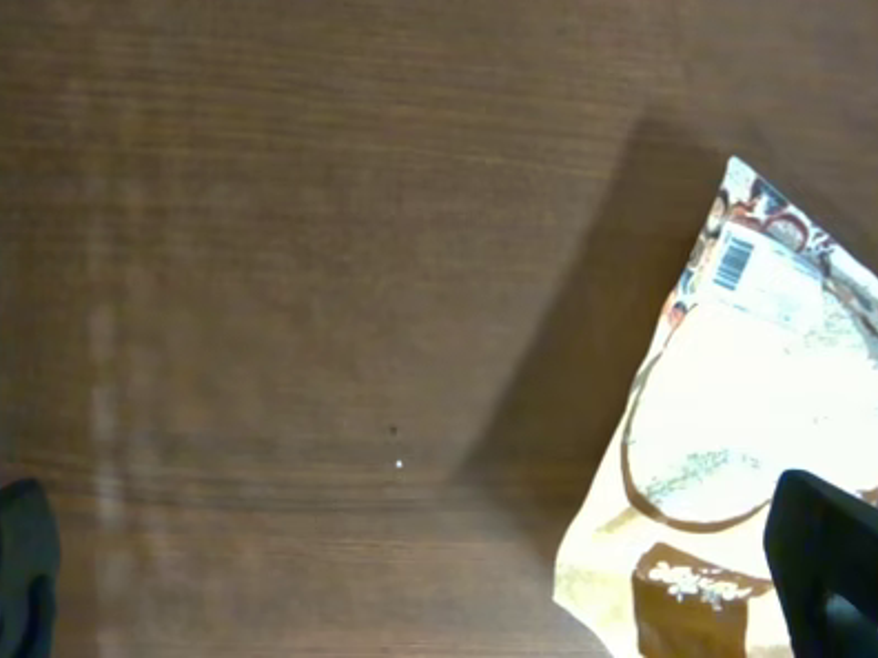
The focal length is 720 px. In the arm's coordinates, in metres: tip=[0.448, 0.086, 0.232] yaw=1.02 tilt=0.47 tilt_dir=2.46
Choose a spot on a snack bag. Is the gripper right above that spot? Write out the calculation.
Snack bag: pixel (770, 413)
Going straight down, the gripper lands at: (379, 336)
Offset right in the image ≈ 0.175 m
Offset up in the image ≈ -0.030 m
Image right, in the arm's axes = (cos(yaw), sin(yaw)) = (cos(1.02), sin(1.02)) = (0.523, 0.852)
Image up, in the arm's axes = (-sin(yaw), cos(yaw)) = (-0.852, 0.523)
Move = offset right * image right + offset up * image up = 0.175 * (0.523, 0.852) + (-0.030) * (-0.852, 0.523) = (0.117, 0.133) m
Target = tip + move = (0.448, 0.086) + (0.117, 0.133) = (0.565, 0.219) m
Distance to move = sqrt(0.117^2 + 0.133^2) = 0.177 m
Lined up (within 0.02 m)? 0.177 >= 0.02, so no
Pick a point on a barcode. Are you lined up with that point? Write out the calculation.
Barcode: pixel (730, 260)
Going straight down, the gripper lands at: (379, 336)
Offset right in the image ≈ 0.155 m
Offset up in the image ≈ 0.038 m
Image right, in the arm's axes = (cos(yaw), sin(yaw)) = (cos(1.02), sin(1.02)) = (0.523, 0.852)
Image up, in the arm's axes = (-sin(yaw), cos(yaw)) = (-0.852, 0.523)
Move = offset right * image right + offset up * image up = 0.155 * (0.523, 0.852) + 0.038 * (-0.852, 0.523) = (0.049, 0.152) m
Target = tip + move = (0.448, 0.086) + (0.049, 0.152) = (0.497, 0.238) m
Distance to move = sqrt(0.049^2 + 0.152^2) = 0.160 m
Lined up (within 0.02 m)? 0.160 >= 0.02, so no
